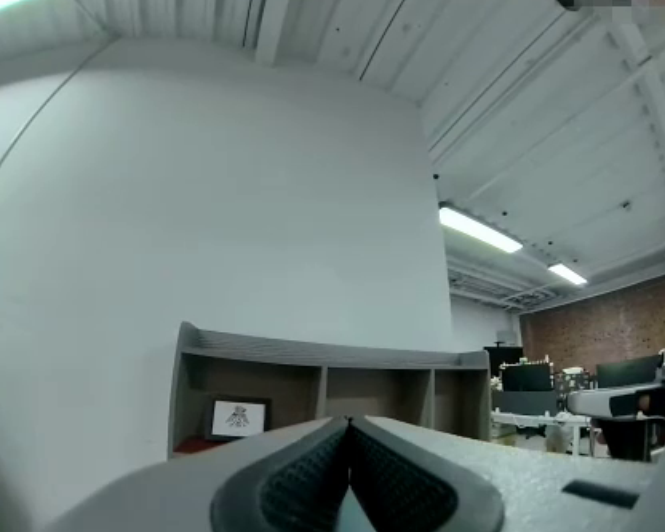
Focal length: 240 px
[request] Give me the depth of point [267, 98]. Round it. Reply in plain English.
[reply] From where the picture was taken, point [267, 98] is about 38 in away.
[request] Give me the range from the camera to point [342, 232]. Round it. Reply in plain English.
[reply] Relative to the camera, point [342, 232] sits at a depth of 32 in.
[request] Check the photo: how much farther is point [520, 365] than point [250, 114]? Round it. Reply in plain English.
[reply] Seen from the camera, point [520, 365] lies further off than point [250, 114] by about 44 in.
[request] Is point [315, 390] nearer to the point the photo was taken from than point [307, 259]? (Y/N)
[reply] Y
[request] distance camera point [371, 412]
Round it. Reply in plain English.
[reply] The camera sees point [371, 412] at a depth of 24 in.
[request] How far is it from point [315, 390] over to point [250, 114]? Round it. Reply in plain English.
[reply] Straight-line distance, point [315, 390] to point [250, 114]: 41 in.
[request] Give an estimate of the distance between point [371, 412] and point [267, 98]. Round it. Reply in plain English.
[reply] Going straight from point [371, 412] to point [267, 98] covers 51 in.
[request] Not the pixel distance, the real one: how far is point [342, 232] from point [520, 365]? Round it. Reply in plain English.
[reply] distance from point [342, 232] to point [520, 365] is roughly 101 in
